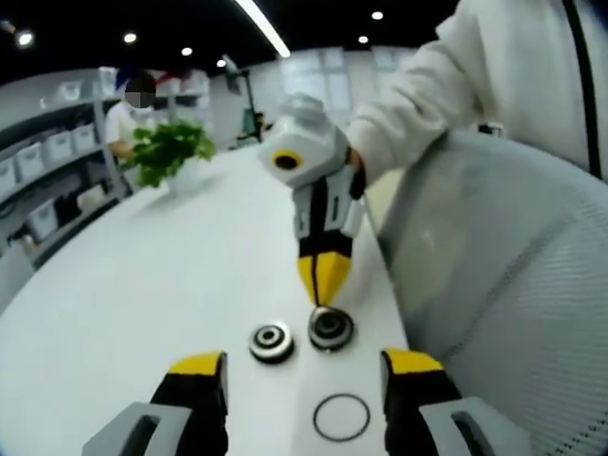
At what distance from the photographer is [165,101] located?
107.03 inches

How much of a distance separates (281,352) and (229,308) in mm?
106

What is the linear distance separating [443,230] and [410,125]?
5.27 inches

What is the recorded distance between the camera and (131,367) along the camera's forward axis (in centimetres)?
18.3

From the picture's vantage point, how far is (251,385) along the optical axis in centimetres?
17.3

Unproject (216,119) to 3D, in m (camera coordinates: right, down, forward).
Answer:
(-1.900, -2.424, 4.579)

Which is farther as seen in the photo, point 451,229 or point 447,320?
point 451,229

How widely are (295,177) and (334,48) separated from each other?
5441 mm

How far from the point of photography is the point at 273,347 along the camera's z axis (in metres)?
0.190

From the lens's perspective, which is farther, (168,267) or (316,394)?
(168,267)

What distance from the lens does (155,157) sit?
0.666m

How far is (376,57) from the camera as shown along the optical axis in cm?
397.2

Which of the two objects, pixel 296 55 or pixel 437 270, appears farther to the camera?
pixel 296 55

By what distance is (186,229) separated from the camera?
49.8cm

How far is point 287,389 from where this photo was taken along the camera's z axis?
0.549 feet

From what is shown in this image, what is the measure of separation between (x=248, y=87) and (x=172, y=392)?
236.0 centimetres

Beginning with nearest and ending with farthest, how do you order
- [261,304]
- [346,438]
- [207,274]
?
[346,438] < [261,304] < [207,274]

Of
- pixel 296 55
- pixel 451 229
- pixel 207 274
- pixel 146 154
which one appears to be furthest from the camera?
pixel 296 55

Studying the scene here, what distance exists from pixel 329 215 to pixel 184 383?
18.2 cm

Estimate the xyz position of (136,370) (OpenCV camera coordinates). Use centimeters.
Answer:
(-18.9, 15.8, 17.9)

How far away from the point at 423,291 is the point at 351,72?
5341mm

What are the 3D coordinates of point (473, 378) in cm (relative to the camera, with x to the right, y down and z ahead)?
(15.4, 13.0, 13.7)

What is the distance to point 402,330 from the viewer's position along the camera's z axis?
0.205 m
